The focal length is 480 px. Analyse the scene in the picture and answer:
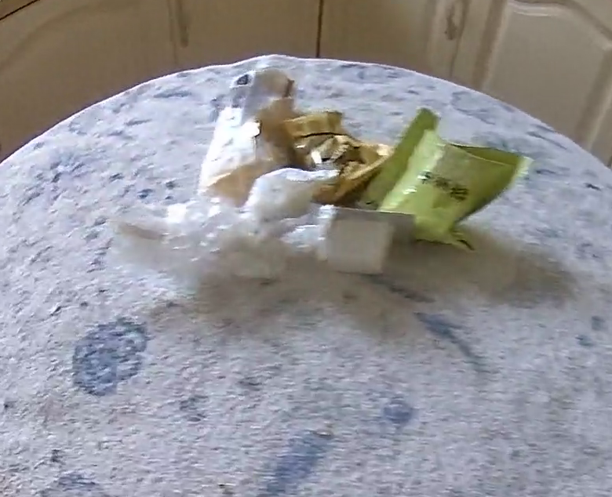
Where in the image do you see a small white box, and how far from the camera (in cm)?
(360, 241), 23.2 cm

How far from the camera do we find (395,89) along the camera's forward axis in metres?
0.38

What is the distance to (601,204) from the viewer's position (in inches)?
11.02

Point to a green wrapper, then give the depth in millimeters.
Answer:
(453, 186), 232 millimeters

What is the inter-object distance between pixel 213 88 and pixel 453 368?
304mm

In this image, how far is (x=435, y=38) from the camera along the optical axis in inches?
39.86

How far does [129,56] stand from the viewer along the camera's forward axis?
2.845 feet

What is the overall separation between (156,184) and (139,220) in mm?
61

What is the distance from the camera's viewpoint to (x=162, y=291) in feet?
0.78

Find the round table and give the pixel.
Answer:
(351, 437)

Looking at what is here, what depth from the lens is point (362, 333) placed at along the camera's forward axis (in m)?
0.21

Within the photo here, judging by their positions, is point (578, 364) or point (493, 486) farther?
point (578, 364)

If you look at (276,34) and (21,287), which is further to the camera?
(276,34)

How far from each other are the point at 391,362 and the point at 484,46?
941mm

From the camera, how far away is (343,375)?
19.7 cm

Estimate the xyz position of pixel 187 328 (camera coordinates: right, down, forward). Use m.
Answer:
(-0.055, 0.034, 0.220)

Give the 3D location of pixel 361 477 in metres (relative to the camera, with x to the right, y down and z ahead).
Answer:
(0.019, 0.084, 0.165)

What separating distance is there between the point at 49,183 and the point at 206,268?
0.569ft

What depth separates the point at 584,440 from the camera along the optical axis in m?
0.17

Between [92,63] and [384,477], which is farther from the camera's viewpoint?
[92,63]
